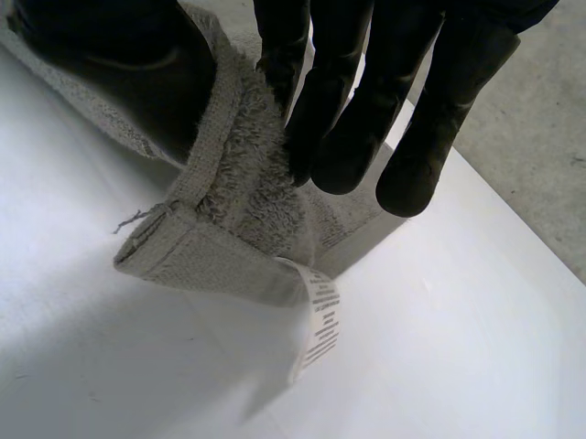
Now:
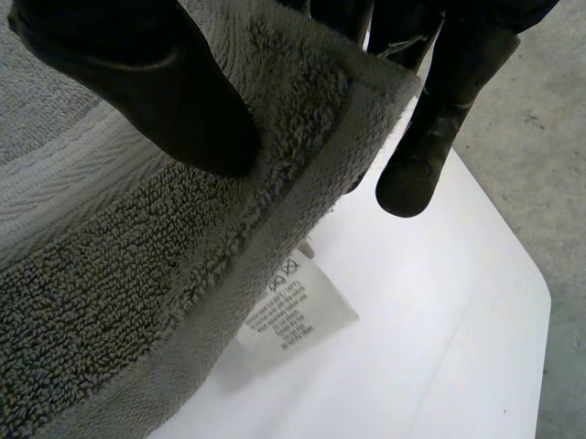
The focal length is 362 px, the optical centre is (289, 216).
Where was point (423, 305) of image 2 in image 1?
[523, 368]
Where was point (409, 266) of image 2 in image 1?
[499, 328]
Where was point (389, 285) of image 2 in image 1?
[489, 352]
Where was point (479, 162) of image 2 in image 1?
[526, 205]
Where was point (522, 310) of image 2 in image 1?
out of view
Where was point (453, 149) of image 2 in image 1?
[498, 194]
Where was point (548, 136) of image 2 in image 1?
out of view
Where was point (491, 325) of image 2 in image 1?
out of view
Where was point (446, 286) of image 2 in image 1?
[536, 344]
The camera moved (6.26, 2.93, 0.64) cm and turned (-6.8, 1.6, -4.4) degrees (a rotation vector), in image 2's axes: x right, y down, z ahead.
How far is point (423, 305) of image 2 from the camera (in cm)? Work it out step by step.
Match in image 1: (523, 368)
Lens distortion: small
Corrected for the turn = (523, 368) rotated by (6.8, -1.6, 4.4) degrees = (489, 333)
Parallax in x = 489 - 423 = 66 px
Pixels from centre = 489 - 289 = 200 px
Depth = (focal length * move right - pixels from centre * move ahead) / parallax = (362 * 6.26 - 200 * 0.64) / 66 = (2266.12 - 128) / 66 = 2138.12 / 66 = 32.4 cm
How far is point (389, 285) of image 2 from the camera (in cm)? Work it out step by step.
Match in image 1: (489, 352)
Lens distortion: small
Corrected for the turn = (489, 352) rotated by (6.8, -1.6, 4.4) degrees = (460, 317)
Parallax in x = 460 - 389 = 71 px
Pixels from centre = 460 - 289 = 171 px
Depth = (focal length * move right - pixels from centre * move ahead) / parallax = (362 * 6.26 - 171 * 0.64) / 71 = (2266.12 - 109.44) / 71 = 2156.68 / 71 = 30.4 cm
